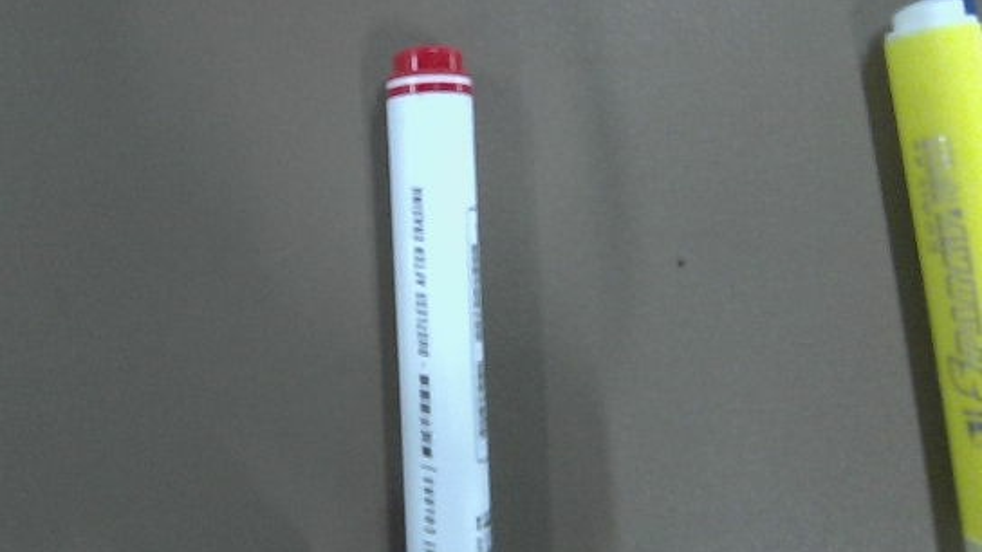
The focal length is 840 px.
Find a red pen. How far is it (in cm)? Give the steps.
Location: (437, 347)
Opposite edges: (395, 333), (482, 330)
Apparent size = sqrt((482 - 395)^2 + (333 - 330)^2) = 87 px
True size ≈ 1.5 cm
Distance = focal length * true size / apparent size = 840 * 1.5 / 87 = 14.5 cm
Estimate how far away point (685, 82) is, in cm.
16.2
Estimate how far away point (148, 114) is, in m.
0.162
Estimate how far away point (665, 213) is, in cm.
16.1
